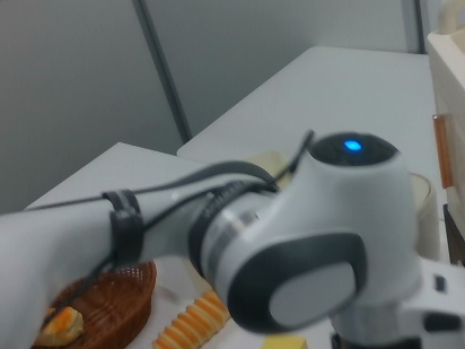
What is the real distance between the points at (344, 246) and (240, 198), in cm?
9.6
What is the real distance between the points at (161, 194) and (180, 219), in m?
0.026
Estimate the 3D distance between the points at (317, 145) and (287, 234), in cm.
7.7
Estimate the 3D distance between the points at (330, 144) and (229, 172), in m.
0.103
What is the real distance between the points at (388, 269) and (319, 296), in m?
0.071
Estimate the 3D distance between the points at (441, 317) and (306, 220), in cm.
15.7
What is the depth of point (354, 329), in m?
0.579
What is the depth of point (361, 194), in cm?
50.5
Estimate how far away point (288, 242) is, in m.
0.496
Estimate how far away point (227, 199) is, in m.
0.550
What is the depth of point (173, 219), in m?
0.575
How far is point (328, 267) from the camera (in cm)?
49.6
